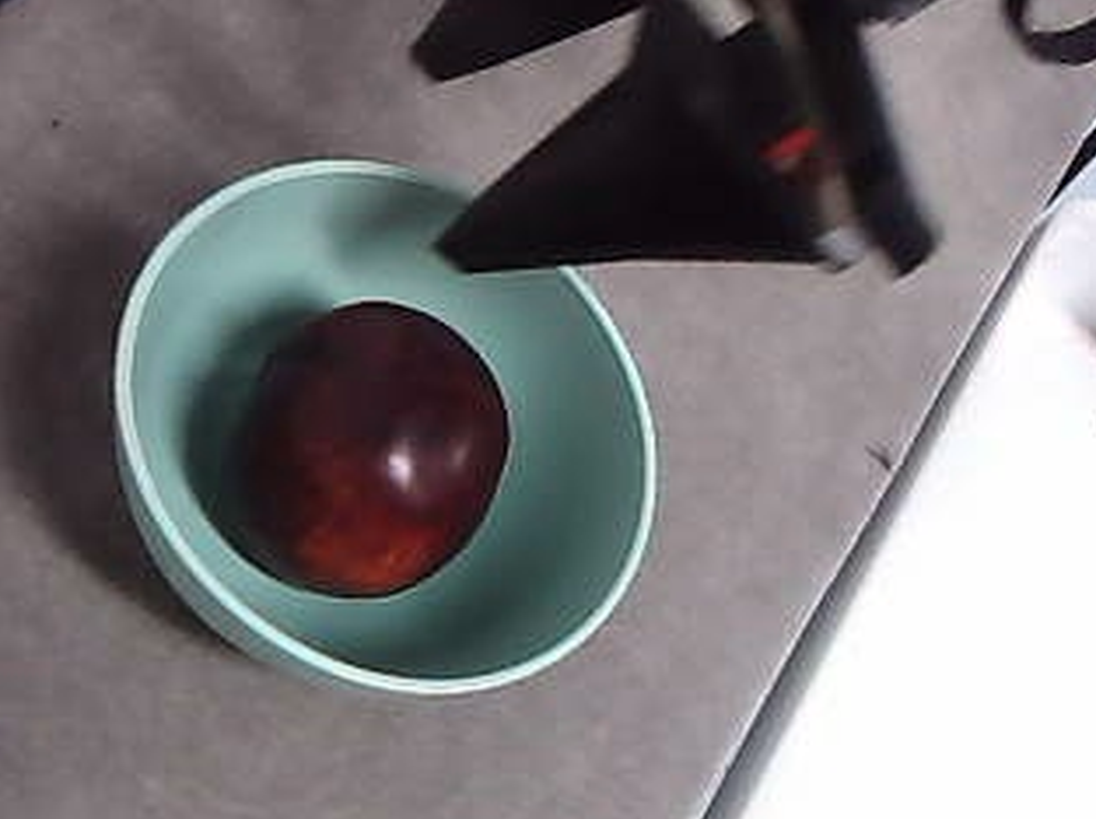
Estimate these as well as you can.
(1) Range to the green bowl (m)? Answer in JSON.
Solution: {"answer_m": 0.362}
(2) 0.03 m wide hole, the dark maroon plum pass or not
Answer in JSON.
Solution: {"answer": false}
